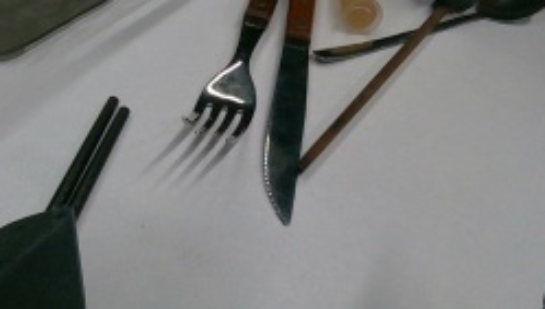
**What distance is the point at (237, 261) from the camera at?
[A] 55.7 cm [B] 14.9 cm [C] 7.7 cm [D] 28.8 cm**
[B] 14.9 cm

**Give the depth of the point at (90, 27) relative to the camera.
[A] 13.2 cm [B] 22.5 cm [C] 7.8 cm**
[B] 22.5 cm

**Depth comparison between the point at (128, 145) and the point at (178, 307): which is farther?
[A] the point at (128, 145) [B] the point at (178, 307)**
[A] the point at (128, 145)

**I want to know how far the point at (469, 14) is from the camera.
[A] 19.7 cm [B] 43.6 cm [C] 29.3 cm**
[C] 29.3 cm

